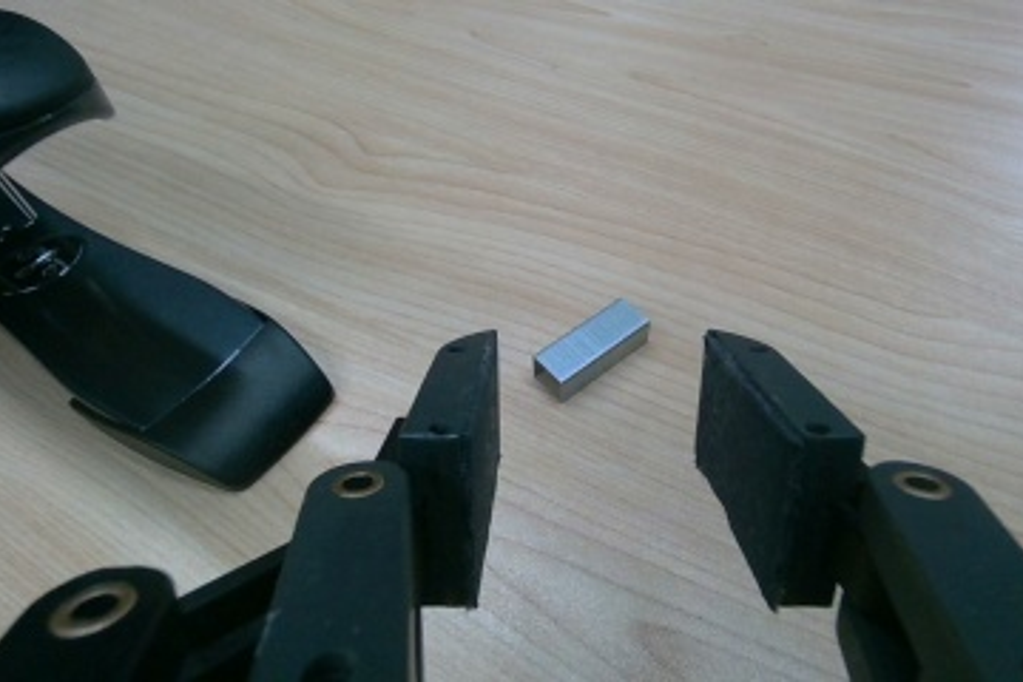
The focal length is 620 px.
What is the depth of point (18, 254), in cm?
19.5
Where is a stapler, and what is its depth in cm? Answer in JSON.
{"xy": [129, 342], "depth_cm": 17.5}
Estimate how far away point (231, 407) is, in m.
0.16
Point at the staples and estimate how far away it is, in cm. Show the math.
Location: (592, 345)
Endpoints: (576, 327), (607, 368)
Size in the image = sqrt((607 - 576)^2 + (368 - 327)^2) = 51 px
Actual size ≈ 1.5 cm
Depth = focal length * actual size / size in the image = 620 * 1.5 / 51 = 18.2 cm
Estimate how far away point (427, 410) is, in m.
0.08
